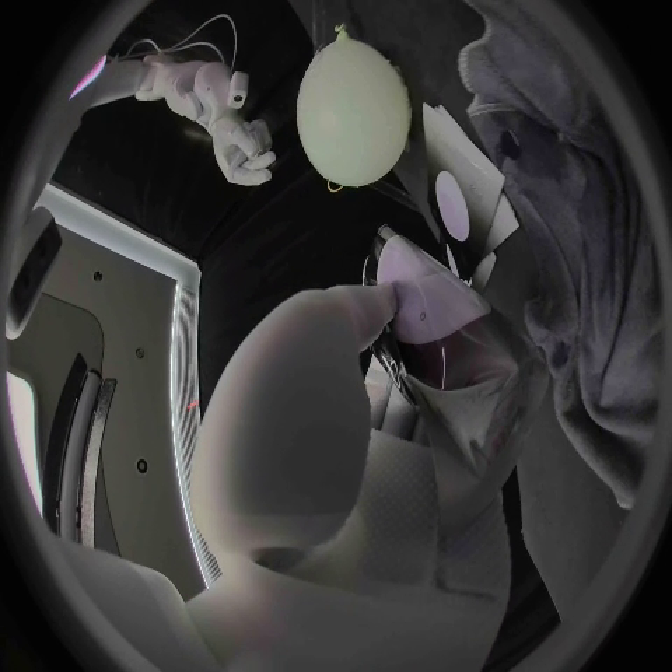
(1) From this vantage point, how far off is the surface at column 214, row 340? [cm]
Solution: 112.7 centimeters.
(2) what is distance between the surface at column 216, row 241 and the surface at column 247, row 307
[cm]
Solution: 74.5 centimeters.
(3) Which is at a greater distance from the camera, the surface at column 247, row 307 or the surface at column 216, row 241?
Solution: The surface at column 216, row 241.
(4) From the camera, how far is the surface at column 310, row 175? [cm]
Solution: 99.2 centimeters.
